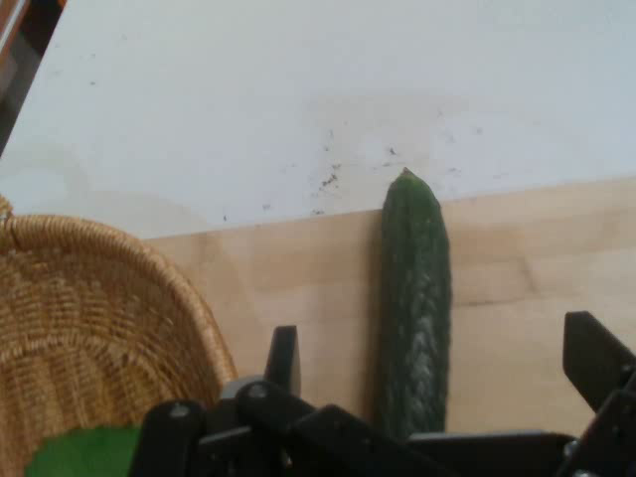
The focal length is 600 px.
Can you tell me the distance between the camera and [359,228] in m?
0.377

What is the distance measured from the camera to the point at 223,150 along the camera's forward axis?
44.2 cm

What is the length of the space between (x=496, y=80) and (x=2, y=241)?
338 millimetres

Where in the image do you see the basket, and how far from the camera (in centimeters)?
[88, 297], 34.4 centimeters

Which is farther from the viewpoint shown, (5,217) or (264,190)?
(264,190)

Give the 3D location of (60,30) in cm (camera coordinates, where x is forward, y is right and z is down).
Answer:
(54.0, -23.0, -18.5)

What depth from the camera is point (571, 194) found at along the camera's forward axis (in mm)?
371

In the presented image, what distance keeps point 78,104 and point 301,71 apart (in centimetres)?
18.2

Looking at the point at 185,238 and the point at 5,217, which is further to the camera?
the point at 185,238

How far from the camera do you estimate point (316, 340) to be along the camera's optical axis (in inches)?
13.55

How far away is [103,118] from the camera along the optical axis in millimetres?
476

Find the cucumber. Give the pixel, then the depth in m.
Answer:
[416,309], 0.305 m

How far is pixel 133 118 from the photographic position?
472 mm

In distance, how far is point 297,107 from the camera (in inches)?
17.83

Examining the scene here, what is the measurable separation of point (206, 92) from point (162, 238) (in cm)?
14.0

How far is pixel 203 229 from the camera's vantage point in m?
0.410

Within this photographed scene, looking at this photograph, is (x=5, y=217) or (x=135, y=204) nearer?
(x=5, y=217)

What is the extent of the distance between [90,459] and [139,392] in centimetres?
4.1

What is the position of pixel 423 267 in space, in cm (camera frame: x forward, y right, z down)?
(31.5, 5.5, 1.6)
